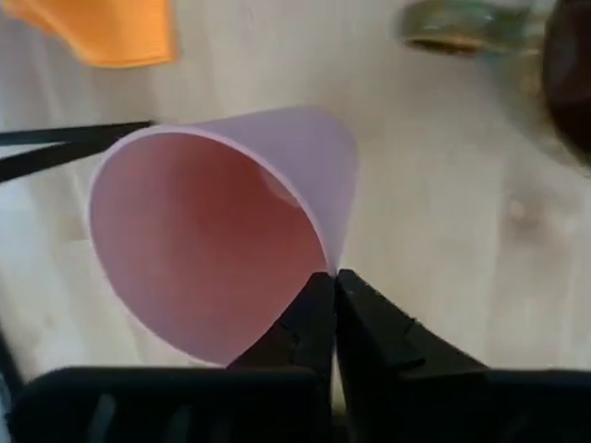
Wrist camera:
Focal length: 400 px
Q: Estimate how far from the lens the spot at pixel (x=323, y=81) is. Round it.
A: 26 cm.
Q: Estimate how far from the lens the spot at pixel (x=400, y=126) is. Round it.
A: 26 cm.
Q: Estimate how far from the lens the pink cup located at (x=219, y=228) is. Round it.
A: 17 cm.
